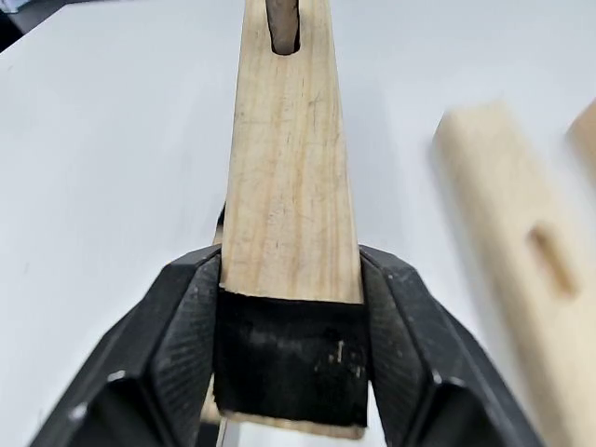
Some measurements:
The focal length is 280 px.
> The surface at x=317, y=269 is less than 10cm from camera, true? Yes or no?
Yes.
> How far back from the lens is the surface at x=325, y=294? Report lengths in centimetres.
8.1
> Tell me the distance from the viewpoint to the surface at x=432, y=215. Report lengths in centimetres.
15.0
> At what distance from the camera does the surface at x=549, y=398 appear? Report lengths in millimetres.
102
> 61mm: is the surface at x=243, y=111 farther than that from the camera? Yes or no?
Yes.
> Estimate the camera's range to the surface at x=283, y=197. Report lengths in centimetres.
9.6
